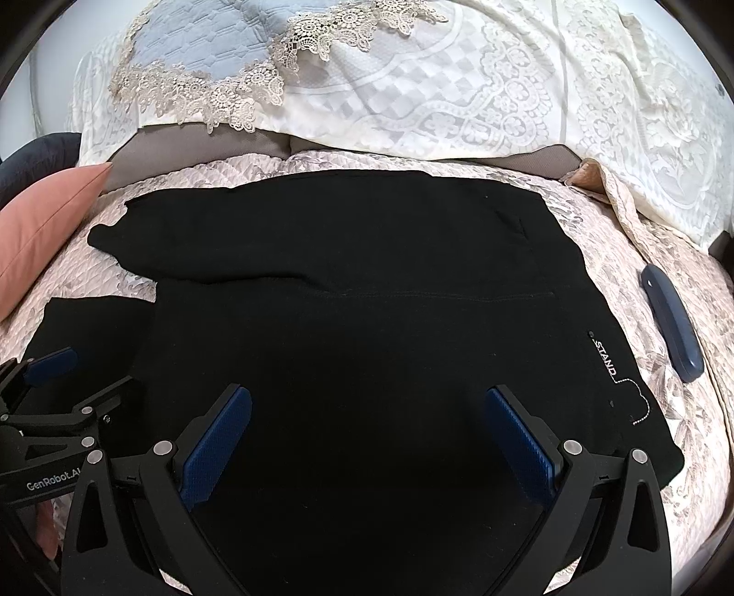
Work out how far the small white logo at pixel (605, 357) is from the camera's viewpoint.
13.8 cm
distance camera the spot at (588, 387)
12.6 cm
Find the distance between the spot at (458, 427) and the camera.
12.3 cm
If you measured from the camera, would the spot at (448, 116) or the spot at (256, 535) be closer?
the spot at (256, 535)
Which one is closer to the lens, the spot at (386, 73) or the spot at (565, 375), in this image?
the spot at (565, 375)
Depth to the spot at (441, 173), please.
34.4 cm
